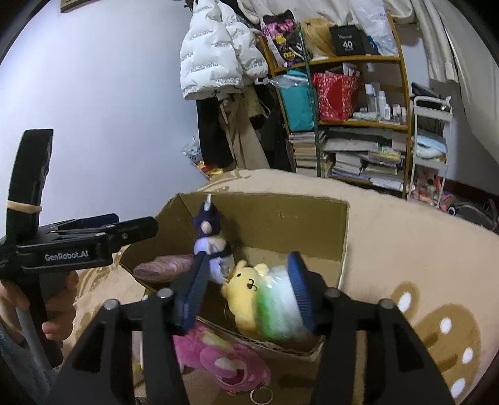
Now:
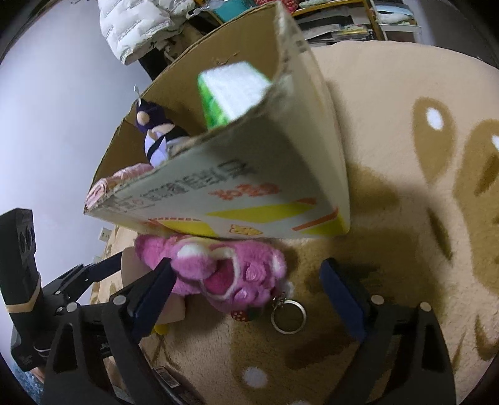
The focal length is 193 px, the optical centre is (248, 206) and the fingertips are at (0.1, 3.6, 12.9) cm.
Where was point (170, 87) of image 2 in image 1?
[232, 203]
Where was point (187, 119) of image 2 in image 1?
[231, 228]
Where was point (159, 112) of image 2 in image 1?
[217, 221]
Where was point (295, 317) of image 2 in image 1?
[266, 396]
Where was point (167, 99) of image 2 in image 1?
[225, 209]
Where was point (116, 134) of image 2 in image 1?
[167, 205]
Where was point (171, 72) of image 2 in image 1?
[240, 196]
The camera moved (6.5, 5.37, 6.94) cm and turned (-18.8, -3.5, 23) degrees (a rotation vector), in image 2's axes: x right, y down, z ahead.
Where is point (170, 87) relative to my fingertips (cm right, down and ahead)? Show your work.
Match in image 1: (232, 203)
Lens distortion: too large to triangulate
Depth ≈ 16.8 cm
Right of the camera ≈ -8.5 cm
Down from the camera ≈ -13.1 cm
Offset = (right, down, depth) - fingertips = (-8.5, -13.1, 16.8) - (0.1, 3.6, 12.9) = (-8.6, -16.7, 3.9) cm
Between the fingers? no
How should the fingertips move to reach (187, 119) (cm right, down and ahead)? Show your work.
Match in image 1: (231, 228)
Lens distortion: too large to triangulate
Depth ≈ 21.7 cm
Right of the camera ≈ -7.7 cm
Down from the camera ≈ -11.1 cm
Offset = (right, down, depth) - fingertips = (-7.7, -11.1, 21.7) - (0.1, 3.6, 12.9) = (-7.8, -14.7, 8.8) cm
Between the fingers? no
